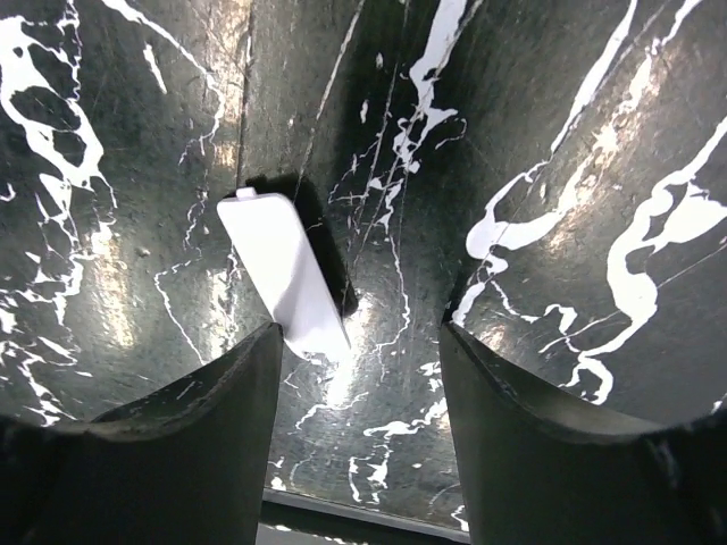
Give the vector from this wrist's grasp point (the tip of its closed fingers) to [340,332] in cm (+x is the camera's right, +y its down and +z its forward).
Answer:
(-0.8, -0.1, 0.2)

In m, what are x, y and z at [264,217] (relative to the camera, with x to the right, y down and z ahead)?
(-0.029, -0.017, 0.125)

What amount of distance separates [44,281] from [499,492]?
0.533ft

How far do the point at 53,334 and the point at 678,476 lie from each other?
0.204 metres

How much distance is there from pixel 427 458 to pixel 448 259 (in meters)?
0.110

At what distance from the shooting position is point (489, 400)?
0.298ft

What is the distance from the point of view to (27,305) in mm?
166

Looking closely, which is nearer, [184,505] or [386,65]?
[184,505]

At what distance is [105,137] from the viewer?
4.73 inches

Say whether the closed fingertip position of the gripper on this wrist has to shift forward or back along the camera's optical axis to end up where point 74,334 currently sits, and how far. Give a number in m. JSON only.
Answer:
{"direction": "forward", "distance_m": 0.024}

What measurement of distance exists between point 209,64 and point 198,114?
1.3 cm

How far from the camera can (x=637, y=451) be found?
1.78 inches

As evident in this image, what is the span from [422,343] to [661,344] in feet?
0.257

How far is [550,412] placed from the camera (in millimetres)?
75

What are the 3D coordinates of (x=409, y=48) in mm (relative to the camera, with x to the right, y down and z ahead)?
(9, -51, 99)

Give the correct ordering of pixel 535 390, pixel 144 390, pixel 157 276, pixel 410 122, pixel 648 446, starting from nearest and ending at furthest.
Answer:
pixel 648 446
pixel 535 390
pixel 410 122
pixel 157 276
pixel 144 390

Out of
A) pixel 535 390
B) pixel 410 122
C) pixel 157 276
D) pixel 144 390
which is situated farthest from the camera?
pixel 144 390

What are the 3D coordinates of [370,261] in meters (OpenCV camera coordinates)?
(0.001, -0.005, 0.136)

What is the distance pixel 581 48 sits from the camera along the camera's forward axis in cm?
9.5

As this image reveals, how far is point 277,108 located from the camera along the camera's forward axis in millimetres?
111

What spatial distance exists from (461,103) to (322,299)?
0.071 metres

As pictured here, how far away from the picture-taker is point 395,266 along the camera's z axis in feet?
0.447

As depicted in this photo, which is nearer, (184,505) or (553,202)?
(184,505)

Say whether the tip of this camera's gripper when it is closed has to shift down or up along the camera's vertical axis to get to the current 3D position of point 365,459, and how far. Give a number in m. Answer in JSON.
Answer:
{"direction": "down", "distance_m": 0.065}

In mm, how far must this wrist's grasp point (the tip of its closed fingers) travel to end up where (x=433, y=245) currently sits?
40

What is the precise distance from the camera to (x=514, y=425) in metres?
0.076

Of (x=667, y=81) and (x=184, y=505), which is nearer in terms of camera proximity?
(x=184, y=505)
